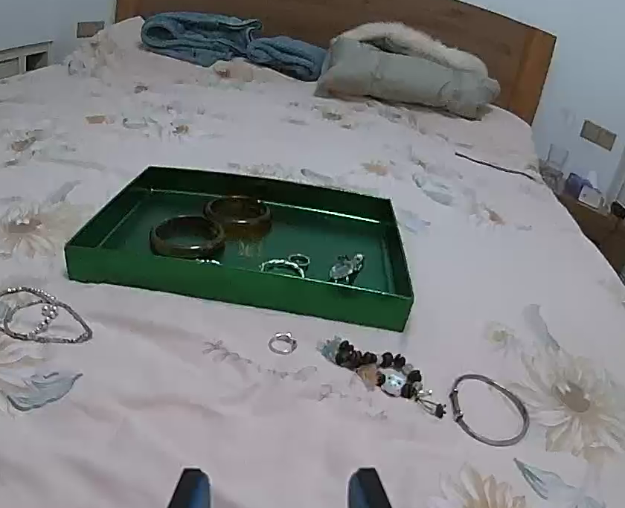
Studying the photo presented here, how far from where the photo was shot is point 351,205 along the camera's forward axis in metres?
0.551

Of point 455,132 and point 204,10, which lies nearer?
point 455,132

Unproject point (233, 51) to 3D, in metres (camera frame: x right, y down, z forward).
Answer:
(-0.260, -0.729, 1.495)

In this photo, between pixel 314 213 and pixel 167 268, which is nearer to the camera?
pixel 167 268

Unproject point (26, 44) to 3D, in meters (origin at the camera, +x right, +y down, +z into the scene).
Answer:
(-1.357, -1.143, 1.795)

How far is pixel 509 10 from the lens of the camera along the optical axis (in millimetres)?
1529

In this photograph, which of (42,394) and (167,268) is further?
(167,268)

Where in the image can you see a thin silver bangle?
(491, 410)

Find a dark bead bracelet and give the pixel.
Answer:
(382,370)

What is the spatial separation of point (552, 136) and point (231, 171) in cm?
160.0

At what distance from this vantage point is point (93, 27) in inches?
74.84

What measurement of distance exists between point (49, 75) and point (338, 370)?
149.7cm

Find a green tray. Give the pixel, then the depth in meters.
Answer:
(241, 294), 0.362 meters

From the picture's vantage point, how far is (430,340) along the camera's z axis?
0.368 metres

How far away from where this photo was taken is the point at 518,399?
32.4 centimetres

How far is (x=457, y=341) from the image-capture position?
1.232 feet

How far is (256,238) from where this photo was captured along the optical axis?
470mm

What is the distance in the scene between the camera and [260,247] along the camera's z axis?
458 millimetres

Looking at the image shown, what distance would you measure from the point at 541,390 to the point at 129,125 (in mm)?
798

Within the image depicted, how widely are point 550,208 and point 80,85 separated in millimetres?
1293

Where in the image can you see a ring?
(283,344)
